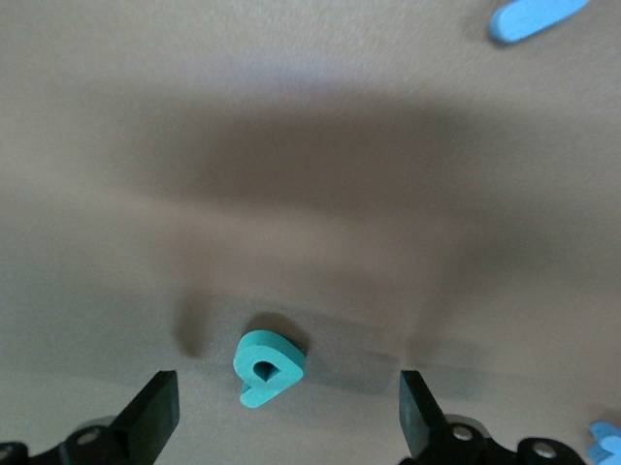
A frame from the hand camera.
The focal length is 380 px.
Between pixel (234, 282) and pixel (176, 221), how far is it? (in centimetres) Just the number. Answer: 2.9
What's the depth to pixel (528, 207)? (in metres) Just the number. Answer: 0.120
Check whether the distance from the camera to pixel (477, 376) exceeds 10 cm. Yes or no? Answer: yes
